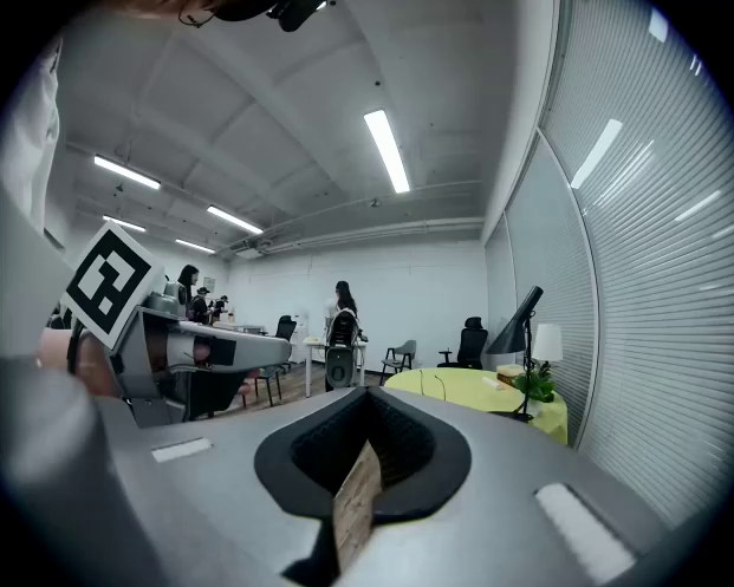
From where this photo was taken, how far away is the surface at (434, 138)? 203.5 centimeters
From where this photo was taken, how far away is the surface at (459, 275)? 297.7 centimeters
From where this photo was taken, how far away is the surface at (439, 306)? 305.4 centimeters
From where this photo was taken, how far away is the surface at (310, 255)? 438.9 centimeters
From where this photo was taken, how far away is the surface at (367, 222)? 372.1 centimeters
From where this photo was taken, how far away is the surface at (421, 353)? 306.3 centimeters
